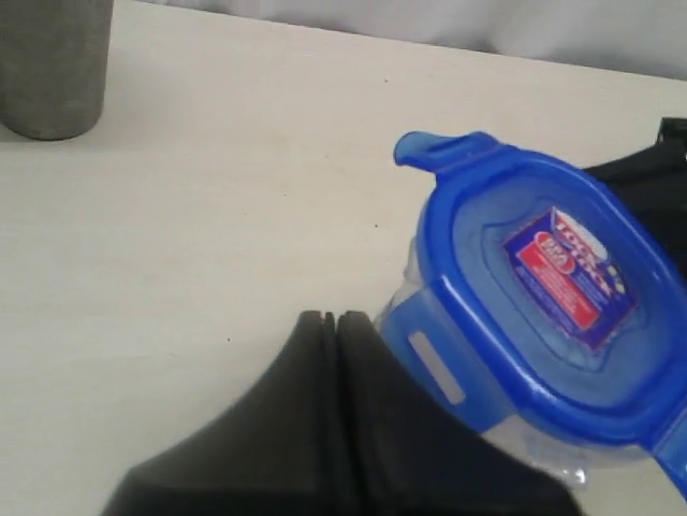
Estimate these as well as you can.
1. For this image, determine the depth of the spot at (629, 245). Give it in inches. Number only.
6.4
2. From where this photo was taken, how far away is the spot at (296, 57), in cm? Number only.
44.2
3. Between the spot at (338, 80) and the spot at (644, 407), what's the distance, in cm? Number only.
36.3
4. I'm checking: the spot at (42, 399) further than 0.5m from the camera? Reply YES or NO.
NO
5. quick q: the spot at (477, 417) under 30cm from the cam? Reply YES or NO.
YES
